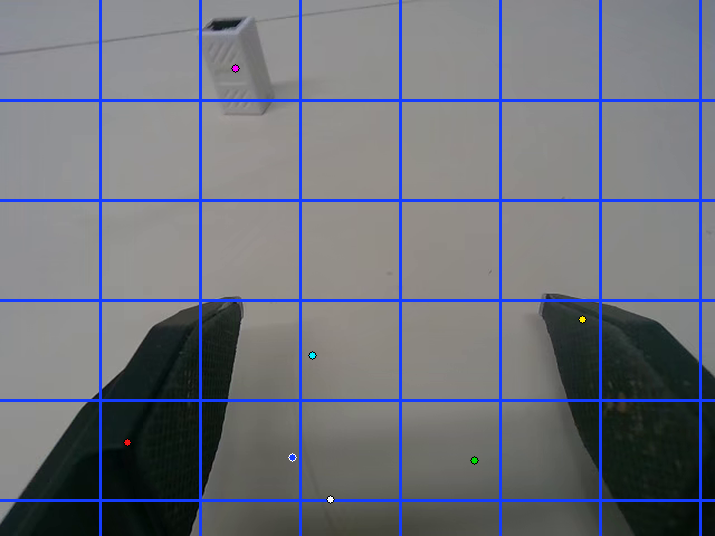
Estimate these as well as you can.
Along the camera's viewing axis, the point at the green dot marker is 3.5 inches out.
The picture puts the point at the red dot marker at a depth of 2.2 inches.
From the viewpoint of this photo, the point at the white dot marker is 3.4 inches away.
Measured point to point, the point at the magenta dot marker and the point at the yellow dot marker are 6.2 inches apart.
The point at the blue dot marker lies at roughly 3.6 inches from the camera.
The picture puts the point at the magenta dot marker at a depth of 6.9 inches.
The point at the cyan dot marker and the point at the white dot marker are 1.3 inches apart.
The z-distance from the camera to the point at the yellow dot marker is 3.2 inches.
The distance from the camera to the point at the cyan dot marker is 4.2 inches.
